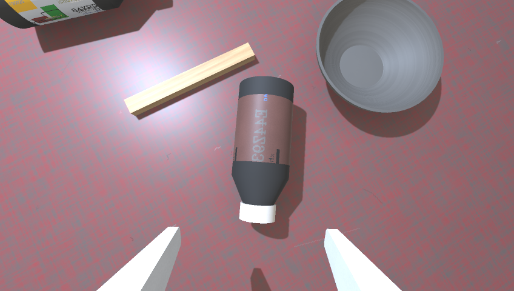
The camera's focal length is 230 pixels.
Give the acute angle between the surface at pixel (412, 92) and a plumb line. around 39°
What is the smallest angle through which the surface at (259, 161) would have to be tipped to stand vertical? around 82°
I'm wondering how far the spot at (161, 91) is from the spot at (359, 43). around 206 millimeters
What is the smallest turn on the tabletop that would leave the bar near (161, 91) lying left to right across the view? around 28°
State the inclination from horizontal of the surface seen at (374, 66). around 0°
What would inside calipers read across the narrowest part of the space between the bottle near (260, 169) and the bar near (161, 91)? around 28 millimeters
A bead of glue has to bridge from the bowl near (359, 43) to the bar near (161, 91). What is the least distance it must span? around 58 millimeters
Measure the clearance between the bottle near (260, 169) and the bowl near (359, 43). around 28 millimeters
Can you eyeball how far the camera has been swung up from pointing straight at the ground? around 8°
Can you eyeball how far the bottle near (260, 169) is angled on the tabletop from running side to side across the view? around 86°
